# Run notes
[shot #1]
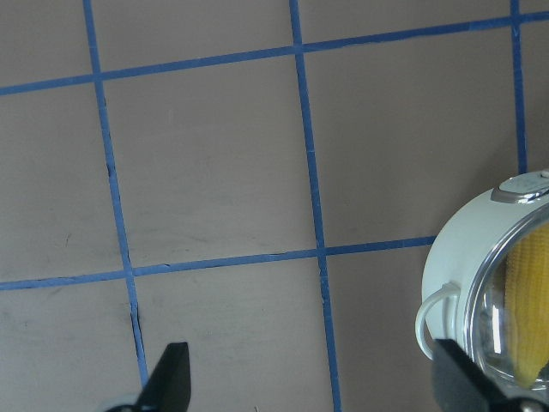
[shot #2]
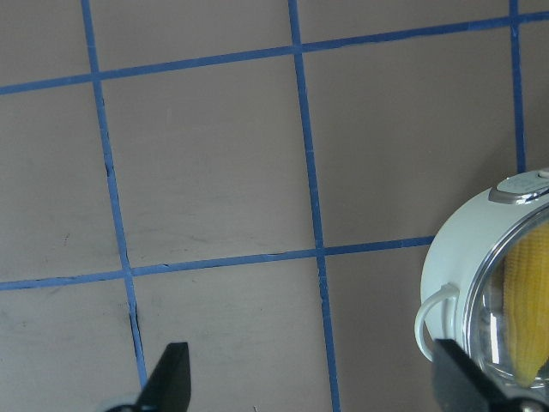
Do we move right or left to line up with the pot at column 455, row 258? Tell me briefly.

Right, that's it.

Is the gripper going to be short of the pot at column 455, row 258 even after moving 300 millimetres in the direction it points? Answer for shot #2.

no

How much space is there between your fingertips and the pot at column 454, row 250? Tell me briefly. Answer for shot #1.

It measures 279 millimetres.

